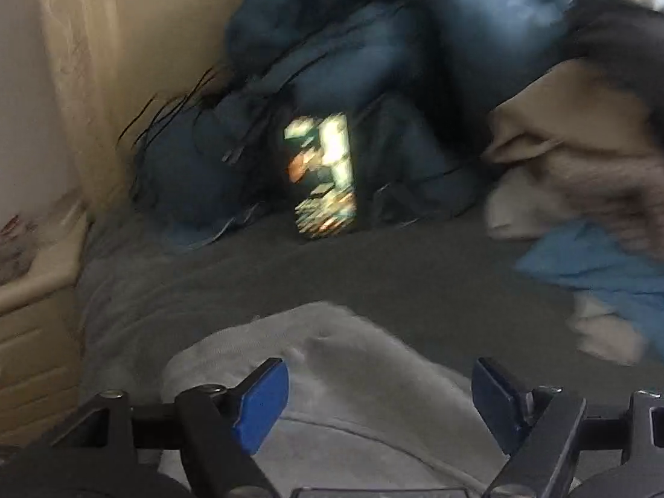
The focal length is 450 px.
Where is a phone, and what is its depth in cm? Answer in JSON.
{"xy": [320, 160], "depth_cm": 55.9}
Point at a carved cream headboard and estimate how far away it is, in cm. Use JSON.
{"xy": [129, 34], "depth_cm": 72.3}
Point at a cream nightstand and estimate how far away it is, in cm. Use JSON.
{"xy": [8, 342], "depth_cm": 56.6}
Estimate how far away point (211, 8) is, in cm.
77.8
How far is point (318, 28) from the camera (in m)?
0.695
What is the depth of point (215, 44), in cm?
81.1
